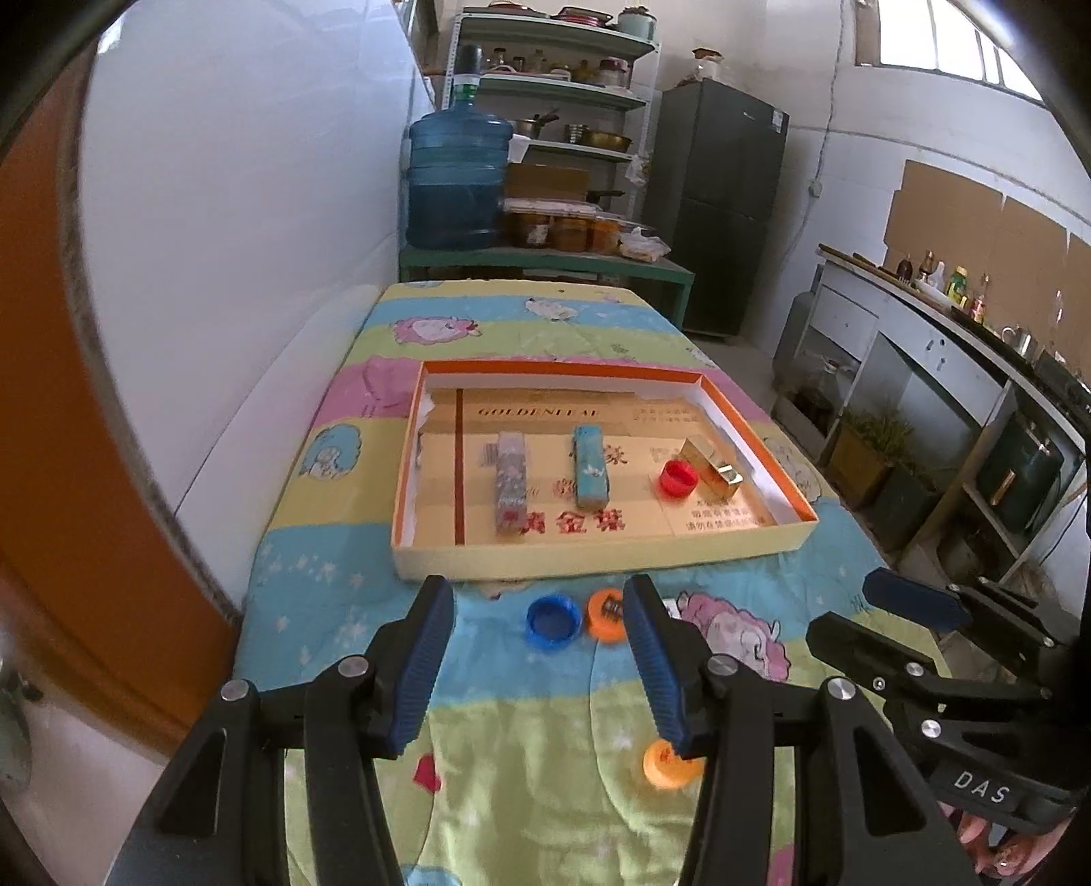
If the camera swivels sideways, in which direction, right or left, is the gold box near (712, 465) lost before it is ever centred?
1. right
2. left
2. left

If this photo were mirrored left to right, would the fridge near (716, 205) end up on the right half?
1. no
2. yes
1. no

